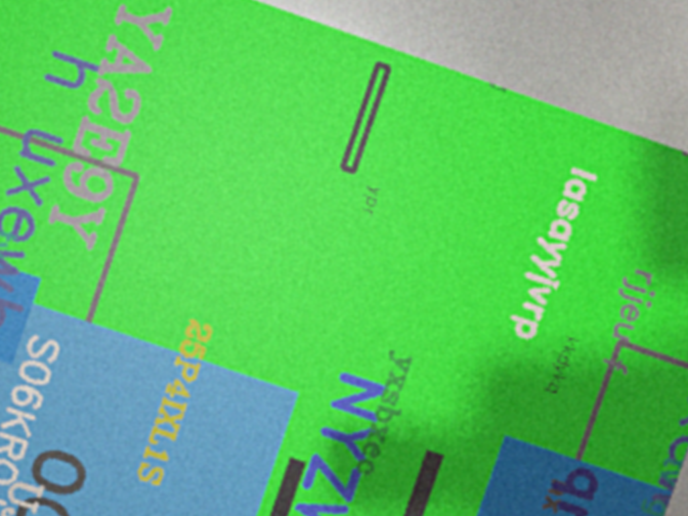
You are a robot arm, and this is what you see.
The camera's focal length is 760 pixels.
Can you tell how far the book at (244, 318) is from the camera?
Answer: 16.5cm
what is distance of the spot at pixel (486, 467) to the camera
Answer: 16.1cm
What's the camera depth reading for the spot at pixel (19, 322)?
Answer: 17.2cm
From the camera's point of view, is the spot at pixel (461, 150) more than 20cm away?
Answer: no
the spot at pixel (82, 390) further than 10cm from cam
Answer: yes
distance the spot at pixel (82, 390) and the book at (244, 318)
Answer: 3.7cm
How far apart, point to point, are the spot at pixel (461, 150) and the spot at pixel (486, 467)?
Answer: 6.8cm
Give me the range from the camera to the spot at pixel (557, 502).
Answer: 16.0cm
